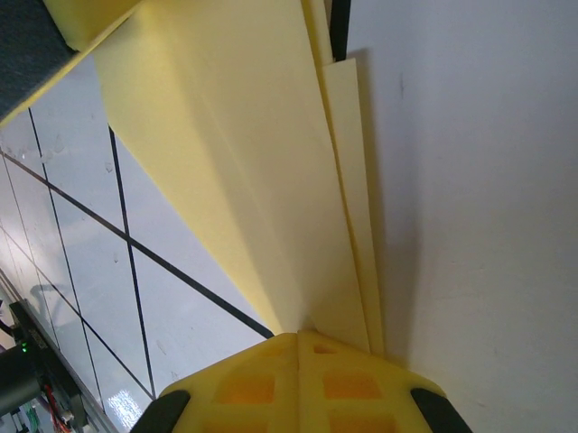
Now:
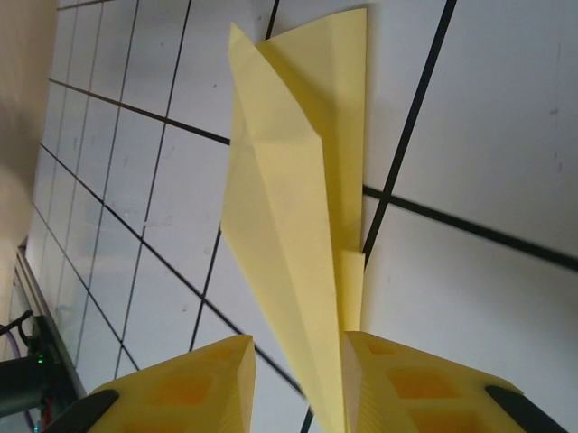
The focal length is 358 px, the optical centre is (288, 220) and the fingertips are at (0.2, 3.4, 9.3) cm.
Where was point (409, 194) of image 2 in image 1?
out of view
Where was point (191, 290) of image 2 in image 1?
[113, 232]
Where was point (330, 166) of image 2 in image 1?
out of view
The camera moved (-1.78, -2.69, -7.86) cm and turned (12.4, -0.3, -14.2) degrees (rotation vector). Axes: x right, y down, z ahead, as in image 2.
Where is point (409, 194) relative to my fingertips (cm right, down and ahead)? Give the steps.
In image 1: out of view, so can't triangulate
Depth by eye ≈ 13.6 cm
Right of the camera = (x - centre x) × depth / focal length = (409 - 288) × 13.6 / 358 = 4.6 cm
Down from the camera = (y - centre y) × depth / focal length = (194 - 220) × 13.6 / 358 = -1.0 cm
From the fingertips = (right, down, depth) - fingertips = (4.6, -1.0, 13.6) - (0.2, 3.4, 9.3) = (4.4, -4.4, 4.3) cm
Between the fingers? no
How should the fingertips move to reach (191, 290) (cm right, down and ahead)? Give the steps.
In image 1: (113, 232)
Lens distortion: small
Corrected for the turn = (113, 232) rotated by (-12.4, 0.3, 14.2) degrees = (105, 266)
Shift in x = 105 - 191 = -86 px
Pixels from centre = 105 - 288 = -183 px
Depth = (focal length × move right - pixels from centre × move ahead) / shift = (358 × (-1.78) - (-183) × (-7.86)) / (-86) = (-637.24 - 1438.38) / (-86) = -2075.62 / (-86) = 24.1 cm
Right of the camera = (x - centre x) × depth / focal length = (191 - 288) × 24.1 / 358 = -6.5 cm
Down from the camera = (y - centre y) × depth / focal length = (290 - 220) × 24.1 / 358 = 4.7 cm
From the fingertips = (right, down, depth) - fingertips = (-6.5, 4.7, 24.1) - (0.2, 3.4, 9.3) = (-6.7, 1.3, 14.8) cm
Between the fingers? no
